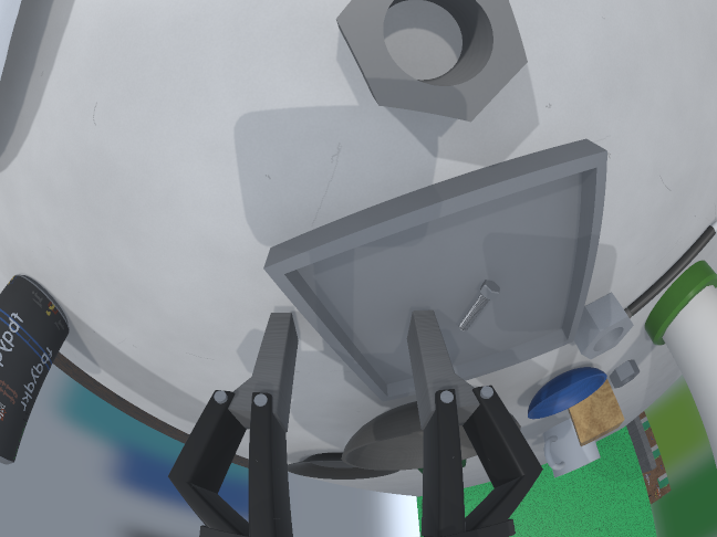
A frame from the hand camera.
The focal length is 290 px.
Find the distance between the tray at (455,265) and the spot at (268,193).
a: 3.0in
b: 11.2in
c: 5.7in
a
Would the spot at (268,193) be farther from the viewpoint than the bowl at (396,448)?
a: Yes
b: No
b
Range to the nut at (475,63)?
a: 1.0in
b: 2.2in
b
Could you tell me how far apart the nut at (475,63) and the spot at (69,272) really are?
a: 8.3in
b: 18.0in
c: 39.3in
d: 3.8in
a
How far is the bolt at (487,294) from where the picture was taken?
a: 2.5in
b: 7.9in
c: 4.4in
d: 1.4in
c
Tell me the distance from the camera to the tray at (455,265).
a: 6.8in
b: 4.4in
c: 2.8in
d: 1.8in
b
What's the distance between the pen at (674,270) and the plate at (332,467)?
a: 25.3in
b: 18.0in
b
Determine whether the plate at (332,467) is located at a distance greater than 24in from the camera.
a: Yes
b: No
b
